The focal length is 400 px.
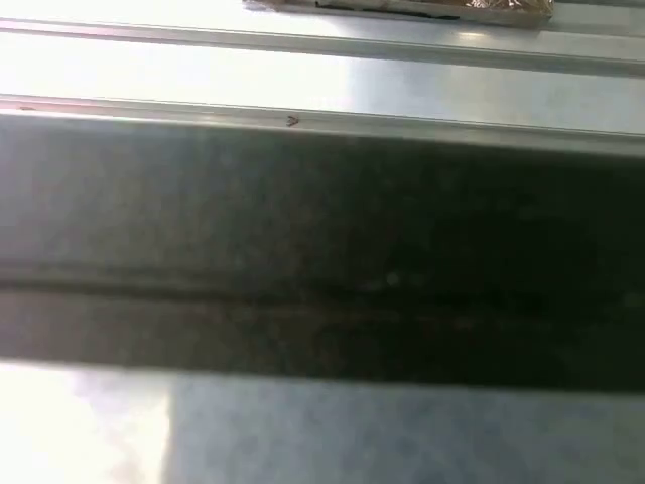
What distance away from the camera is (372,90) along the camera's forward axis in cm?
20.2

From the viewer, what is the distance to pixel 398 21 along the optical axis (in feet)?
0.672

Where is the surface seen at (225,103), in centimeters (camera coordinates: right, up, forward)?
(-4.8, 7.2, 20.0)

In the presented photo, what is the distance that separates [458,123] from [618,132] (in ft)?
0.269

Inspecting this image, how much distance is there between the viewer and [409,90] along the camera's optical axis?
202 mm

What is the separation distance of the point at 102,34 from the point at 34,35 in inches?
1.31

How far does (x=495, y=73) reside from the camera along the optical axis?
0.204 meters

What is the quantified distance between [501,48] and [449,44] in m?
0.027

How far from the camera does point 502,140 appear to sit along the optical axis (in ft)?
0.656

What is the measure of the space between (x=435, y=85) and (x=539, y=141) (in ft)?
0.196

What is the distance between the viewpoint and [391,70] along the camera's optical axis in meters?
0.203

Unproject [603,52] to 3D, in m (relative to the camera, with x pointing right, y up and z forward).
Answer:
(0.147, 0.100, 0.205)

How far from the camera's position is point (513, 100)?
20.2 centimetres

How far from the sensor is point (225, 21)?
0.665 ft

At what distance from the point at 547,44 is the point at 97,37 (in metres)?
0.231

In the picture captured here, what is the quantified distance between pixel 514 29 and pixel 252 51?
5.36 inches

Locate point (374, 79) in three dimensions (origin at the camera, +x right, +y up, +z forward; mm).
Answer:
(28, 85, 203)

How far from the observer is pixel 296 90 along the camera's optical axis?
0.201m
